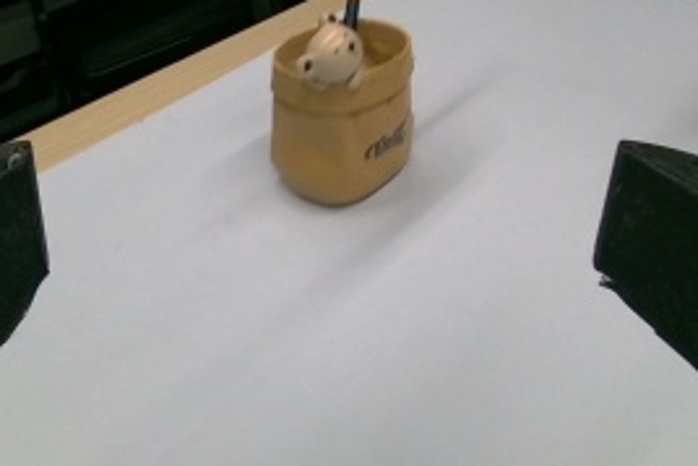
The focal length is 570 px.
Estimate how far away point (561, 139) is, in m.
0.341
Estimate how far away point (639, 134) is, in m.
0.334
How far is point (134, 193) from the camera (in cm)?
35.2
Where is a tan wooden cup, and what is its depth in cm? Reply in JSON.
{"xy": [339, 139], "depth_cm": 28.9}
